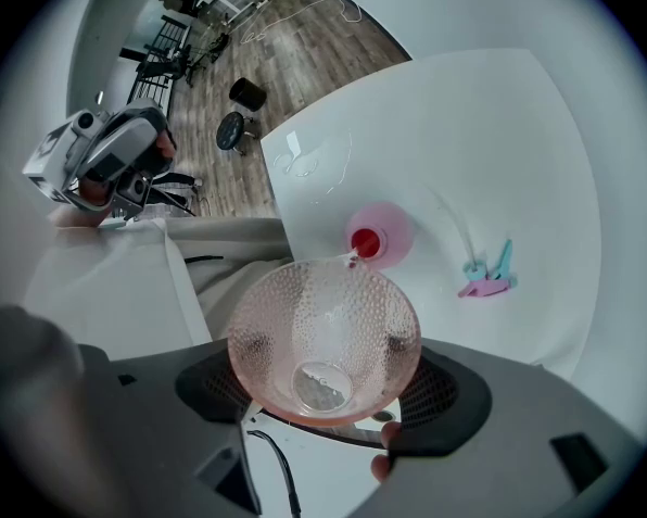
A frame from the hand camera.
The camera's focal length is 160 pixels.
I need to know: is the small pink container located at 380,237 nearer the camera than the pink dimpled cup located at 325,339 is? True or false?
false
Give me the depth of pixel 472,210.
around 18.3 centimetres
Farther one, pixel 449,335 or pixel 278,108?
pixel 278,108
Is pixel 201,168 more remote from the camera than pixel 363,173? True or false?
true
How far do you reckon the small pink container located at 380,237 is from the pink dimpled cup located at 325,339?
around 7.2 centimetres
